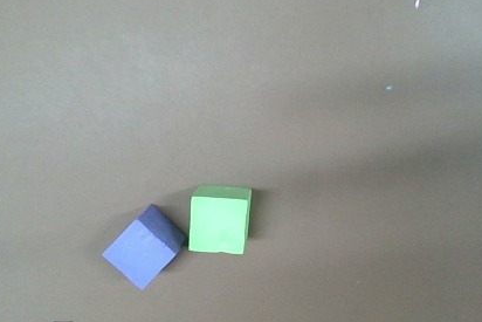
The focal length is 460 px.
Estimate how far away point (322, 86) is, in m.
0.50
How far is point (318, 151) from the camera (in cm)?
51.7
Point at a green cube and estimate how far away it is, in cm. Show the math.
Pixel: (220, 209)
Endpoints: (191, 217), (248, 222)
Apparent span = sqrt((248 - 191)**2 + (222 - 217)**2) = 57 px
Physical span ~ 6.0 cm
Distance = focal length * physical span / apparent span = 460 * 6.0 / 57 = 48.4 cm
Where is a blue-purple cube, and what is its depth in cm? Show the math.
Pixel: (150, 242)
Endpoints: (121, 272), (171, 222)
Apparent span = sqrt((171 - 121)**2 + (272 - 222)**2) = 71 px
Physical span ~ 7.9 cm
Distance = focal length * physical span / apparent span = 460 * 7.9 / 71 = 51.2 cm
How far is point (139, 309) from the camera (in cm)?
57.3
